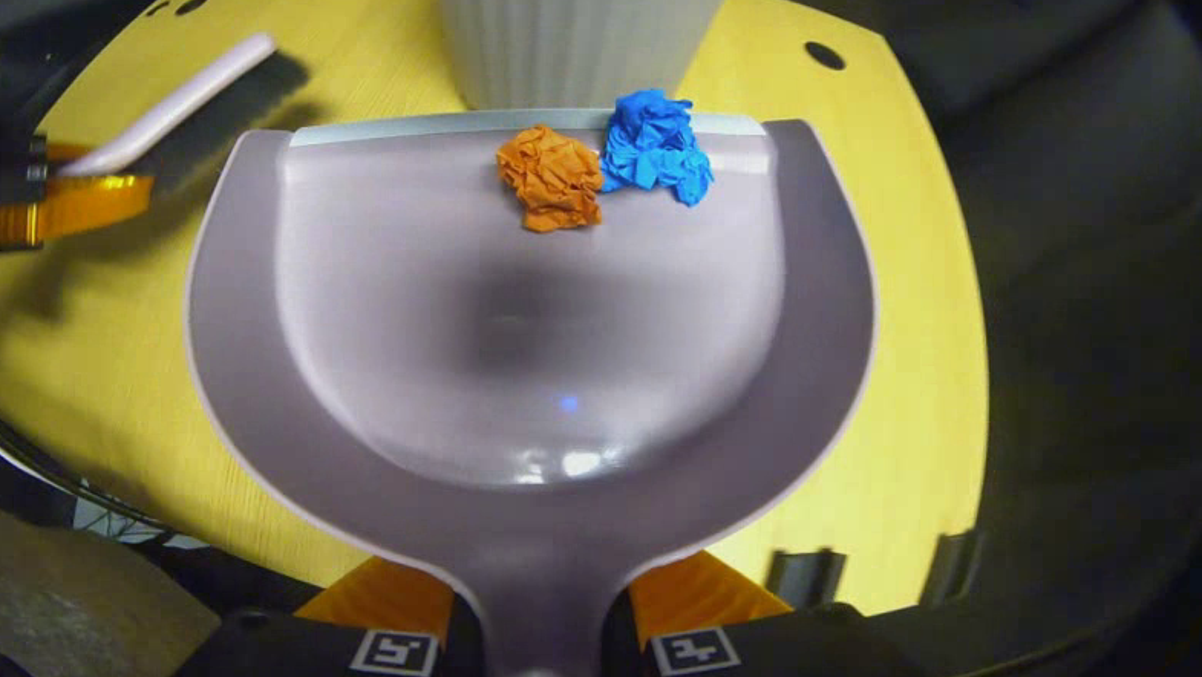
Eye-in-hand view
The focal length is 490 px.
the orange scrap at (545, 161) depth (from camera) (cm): 15.8
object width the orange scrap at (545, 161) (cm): 3.1
